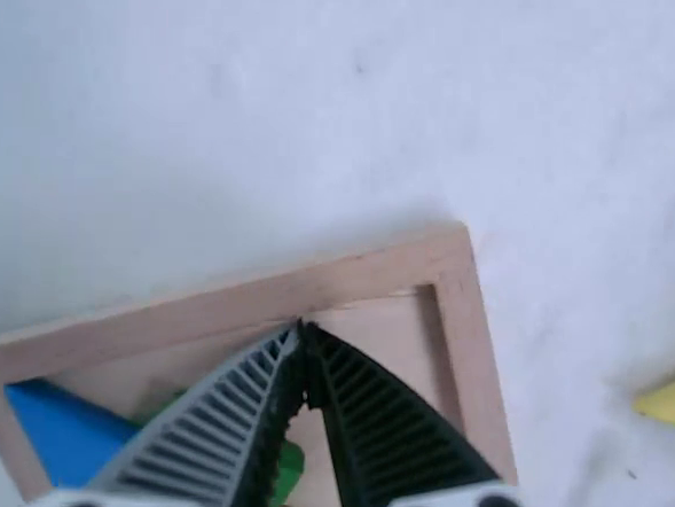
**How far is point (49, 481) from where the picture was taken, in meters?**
0.123 meters or so.

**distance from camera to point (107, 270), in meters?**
Depth: 0.115 meters.

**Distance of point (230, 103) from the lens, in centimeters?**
Close to 10.4 centimeters.

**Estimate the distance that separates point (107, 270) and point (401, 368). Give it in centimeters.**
Somewhere around 7.0 centimeters.

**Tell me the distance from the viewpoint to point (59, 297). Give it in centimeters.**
Estimated at 11.7 centimeters.

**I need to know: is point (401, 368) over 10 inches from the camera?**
No

